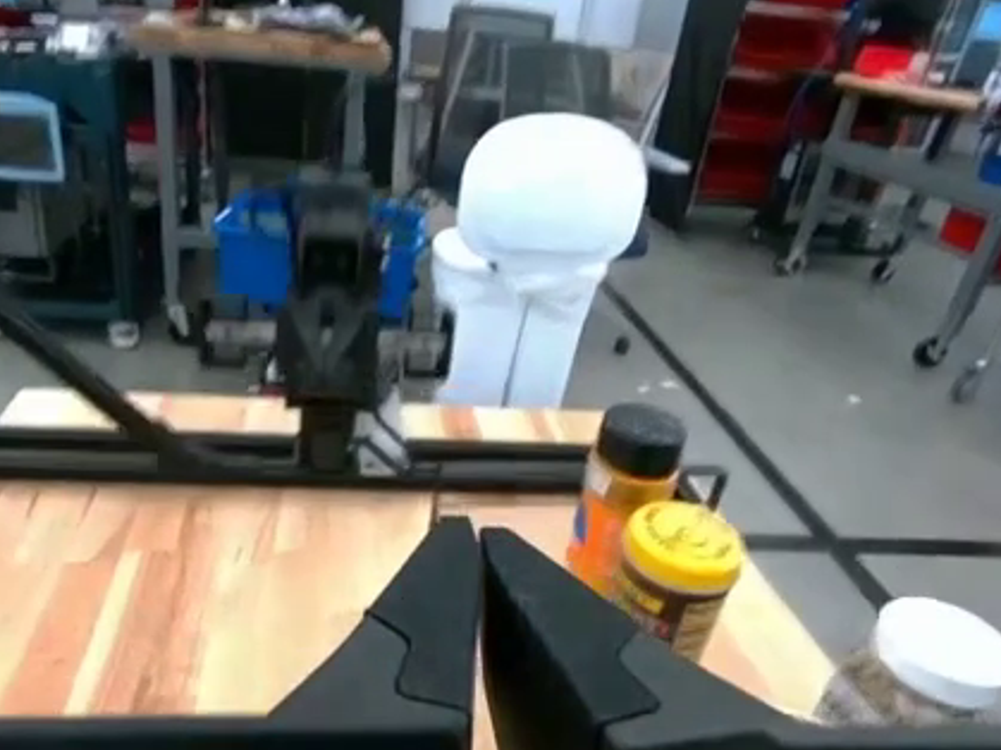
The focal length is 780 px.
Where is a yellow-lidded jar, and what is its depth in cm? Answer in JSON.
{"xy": [684, 550], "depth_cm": 32.0}
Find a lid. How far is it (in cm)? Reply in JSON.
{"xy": [940, 648], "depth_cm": 28.4}
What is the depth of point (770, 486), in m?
2.241
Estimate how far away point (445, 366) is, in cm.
59.0
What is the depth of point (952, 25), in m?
3.589
